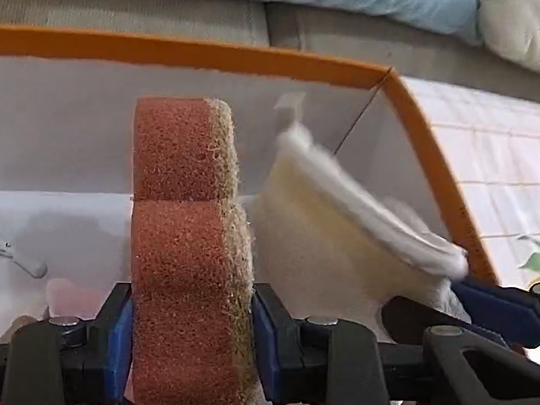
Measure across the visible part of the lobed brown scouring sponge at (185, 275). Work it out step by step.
Physical span ≈ 3.0 cm
Endpoints: (130, 276), (252, 275)
Span in pixels = sqrt((252 - 130)^2 + (276 - 275)^2) = 122 px
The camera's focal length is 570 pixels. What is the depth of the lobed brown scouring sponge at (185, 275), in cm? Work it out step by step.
Depth = focal length * physical span / span in pixels = 570 * 3.0 / 122 = 14.0 cm
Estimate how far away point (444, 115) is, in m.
0.45
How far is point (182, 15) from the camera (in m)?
0.45
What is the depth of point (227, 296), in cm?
13.3
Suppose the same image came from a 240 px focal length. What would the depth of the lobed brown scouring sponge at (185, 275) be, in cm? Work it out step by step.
Depth = focal length * physical span / span in pixels = 240 * 3.0 / 122 = 5.9 cm
